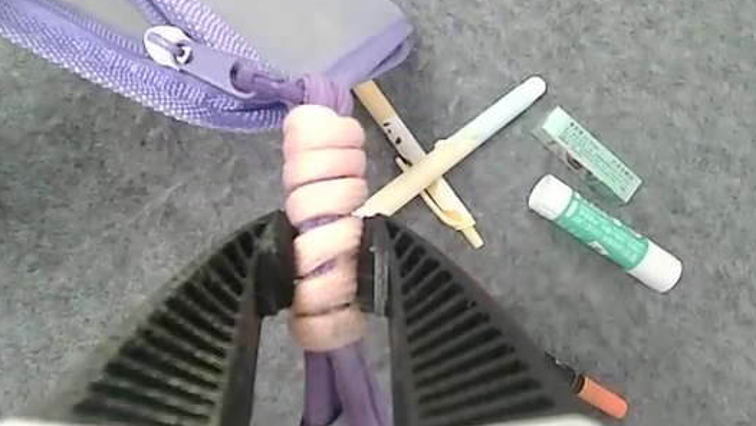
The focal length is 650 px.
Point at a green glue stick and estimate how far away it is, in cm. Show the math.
Position in the image: (605, 233)
Edges: (533, 187), (678, 282)
Size in pixels = sqrt((678 - 533)^2 + (282 - 187)^2) = 173 px
Actual size: about 8.4 cm
Depth = focal length * actual size / size in pixels = 650 * 8.4 / 173 = 31.6 cm
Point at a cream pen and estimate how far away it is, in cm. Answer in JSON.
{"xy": [454, 154], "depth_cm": 32.3}
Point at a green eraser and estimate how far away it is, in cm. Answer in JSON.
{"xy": [591, 154], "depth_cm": 33.7}
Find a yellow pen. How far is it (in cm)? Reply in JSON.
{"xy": [397, 136], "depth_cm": 32.8}
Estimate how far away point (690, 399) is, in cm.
32.6
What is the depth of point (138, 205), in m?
0.291
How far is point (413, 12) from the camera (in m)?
0.356
